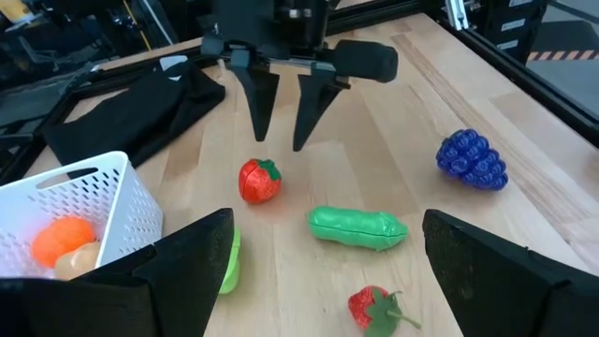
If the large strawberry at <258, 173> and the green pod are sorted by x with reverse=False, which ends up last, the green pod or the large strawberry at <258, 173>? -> The green pod
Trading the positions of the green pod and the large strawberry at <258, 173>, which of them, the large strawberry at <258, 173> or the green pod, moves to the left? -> The green pod
